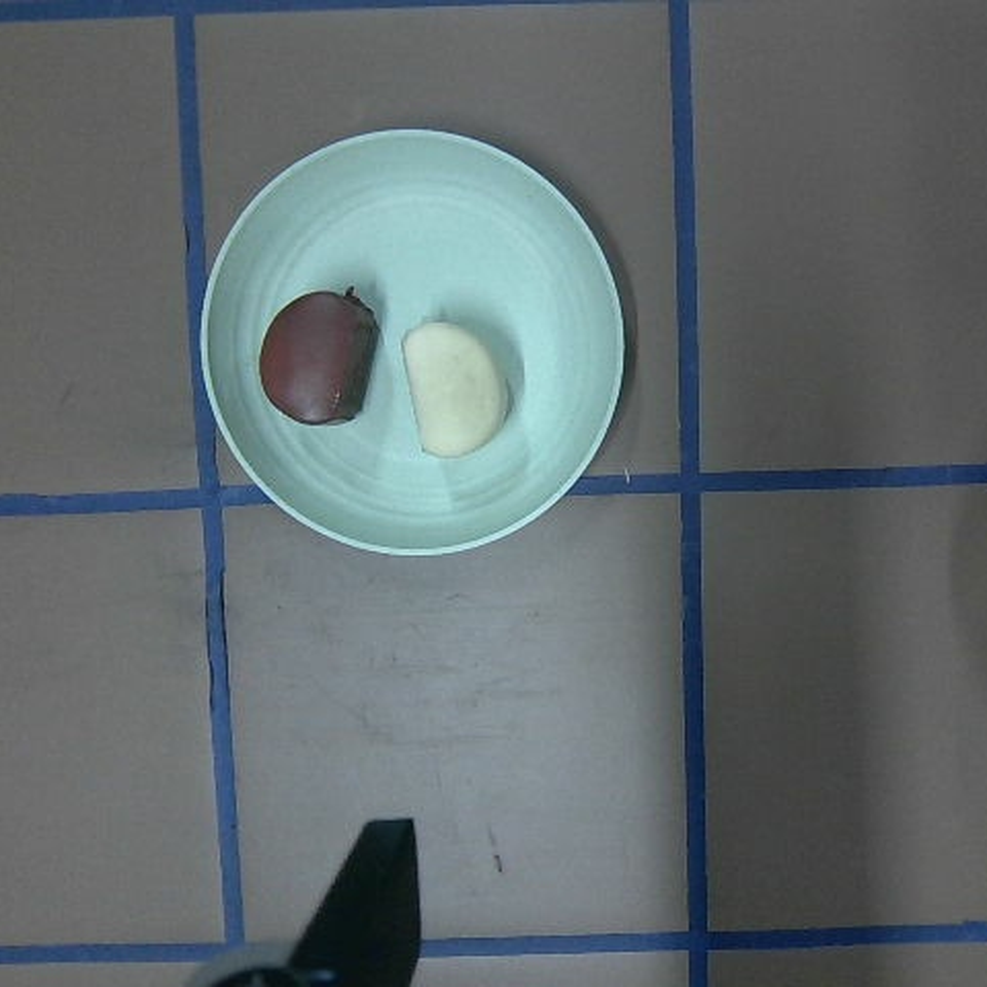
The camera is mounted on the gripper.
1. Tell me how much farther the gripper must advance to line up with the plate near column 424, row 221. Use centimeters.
32.5 centimeters along the approach axis.
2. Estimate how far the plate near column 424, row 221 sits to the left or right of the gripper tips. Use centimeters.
11.3 centimeters to the left or so.
